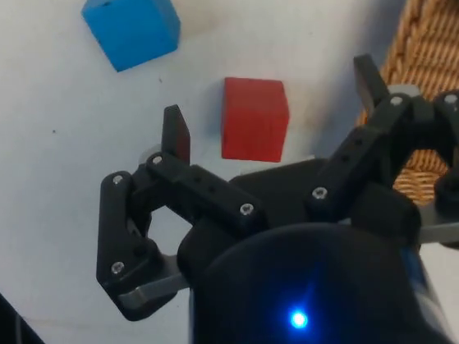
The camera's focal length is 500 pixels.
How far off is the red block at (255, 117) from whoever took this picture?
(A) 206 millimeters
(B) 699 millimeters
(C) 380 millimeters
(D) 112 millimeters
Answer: (C)
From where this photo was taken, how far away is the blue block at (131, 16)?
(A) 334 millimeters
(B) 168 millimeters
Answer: (A)
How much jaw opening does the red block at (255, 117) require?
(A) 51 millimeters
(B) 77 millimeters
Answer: (A)
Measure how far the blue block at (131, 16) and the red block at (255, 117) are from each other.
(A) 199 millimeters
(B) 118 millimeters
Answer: (B)
